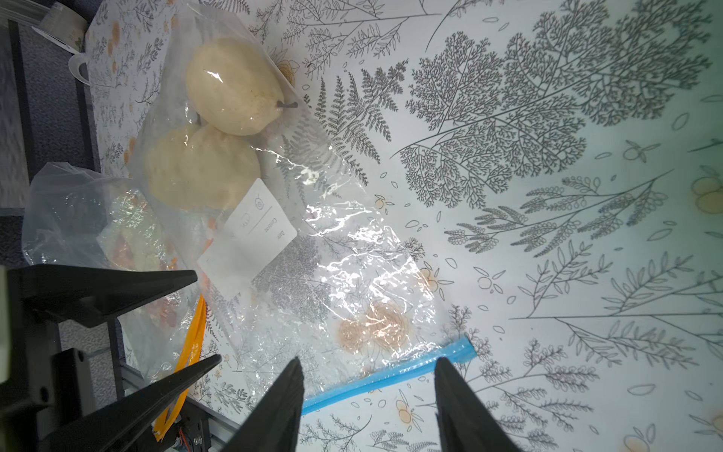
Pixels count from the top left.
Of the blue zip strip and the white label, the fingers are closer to the blue zip strip.
